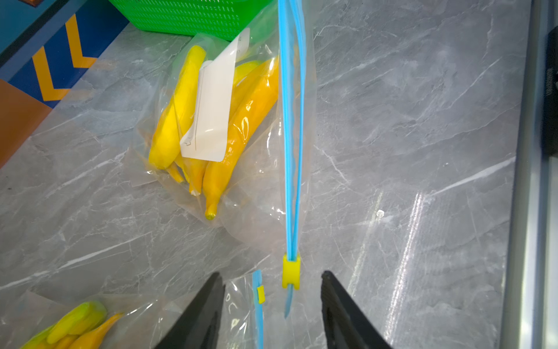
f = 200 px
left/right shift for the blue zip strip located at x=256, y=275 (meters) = 0.019 left
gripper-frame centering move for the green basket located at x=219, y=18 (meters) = 0.085 left and 0.150 up
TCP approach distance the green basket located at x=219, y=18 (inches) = 12.5
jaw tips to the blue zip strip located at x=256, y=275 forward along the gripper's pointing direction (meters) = 0.087
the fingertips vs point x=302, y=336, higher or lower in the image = higher
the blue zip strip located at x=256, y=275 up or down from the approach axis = down
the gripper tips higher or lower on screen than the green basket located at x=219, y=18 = lower
